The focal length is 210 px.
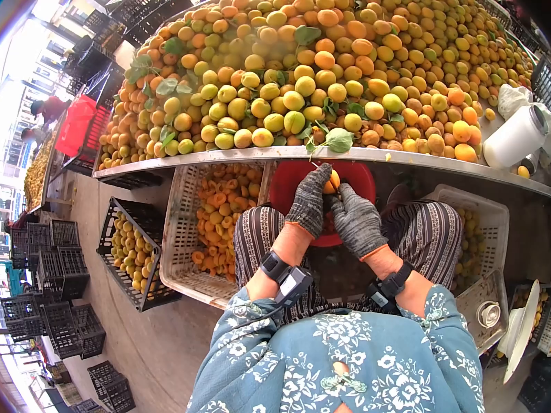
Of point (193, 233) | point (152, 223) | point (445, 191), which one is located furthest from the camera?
point (152, 223)

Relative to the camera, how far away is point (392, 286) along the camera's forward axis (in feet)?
0.95

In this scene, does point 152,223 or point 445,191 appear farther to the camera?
point 152,223

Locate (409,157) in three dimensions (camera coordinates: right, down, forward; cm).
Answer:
(26.1, -10.0, 34.9)

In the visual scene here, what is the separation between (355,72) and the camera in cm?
39.2

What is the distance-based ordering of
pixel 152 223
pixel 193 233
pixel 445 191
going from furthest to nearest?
pixel 152 223 > pixel 193 233 > pixel 445 191

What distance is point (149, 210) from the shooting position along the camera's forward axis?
1044 mm

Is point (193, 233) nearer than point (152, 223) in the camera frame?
Yes

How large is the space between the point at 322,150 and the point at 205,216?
0.56 metres

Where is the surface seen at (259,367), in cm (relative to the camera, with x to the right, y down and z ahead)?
(-1.9, 18.4, 19.1)

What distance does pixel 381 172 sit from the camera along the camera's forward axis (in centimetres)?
80.2

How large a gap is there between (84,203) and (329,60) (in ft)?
6.90

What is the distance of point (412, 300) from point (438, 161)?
283 mm

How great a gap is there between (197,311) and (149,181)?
2.470 ft

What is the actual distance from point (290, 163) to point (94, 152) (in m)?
0.80

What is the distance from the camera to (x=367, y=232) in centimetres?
31.6

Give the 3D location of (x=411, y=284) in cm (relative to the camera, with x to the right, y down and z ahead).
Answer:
(22.2, 12.3, 27.5)

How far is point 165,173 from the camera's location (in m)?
1.01

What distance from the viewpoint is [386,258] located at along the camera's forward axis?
0.30m

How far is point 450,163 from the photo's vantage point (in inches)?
13.13

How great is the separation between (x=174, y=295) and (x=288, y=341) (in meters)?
0.83

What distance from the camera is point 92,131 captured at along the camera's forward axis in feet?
2.08
